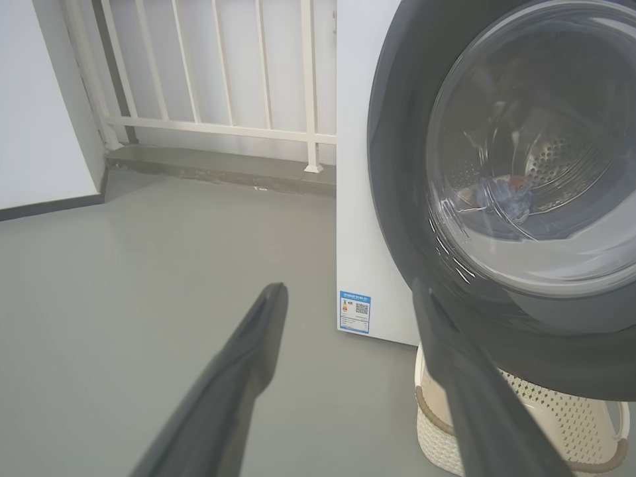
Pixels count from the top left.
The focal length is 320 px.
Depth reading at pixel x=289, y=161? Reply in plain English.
Roughly 165.2 cm from the viewpoint.
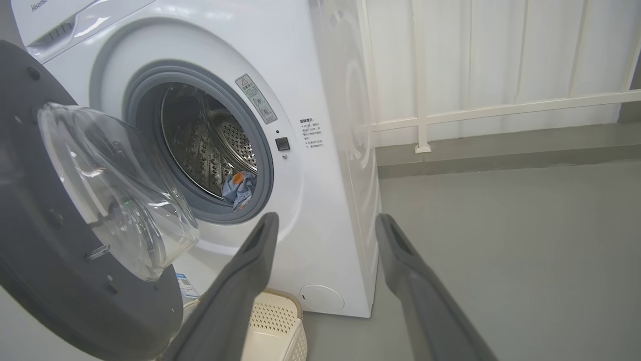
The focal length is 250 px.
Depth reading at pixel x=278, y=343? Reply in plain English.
Roughly 61.2 cm from the viewpoint.
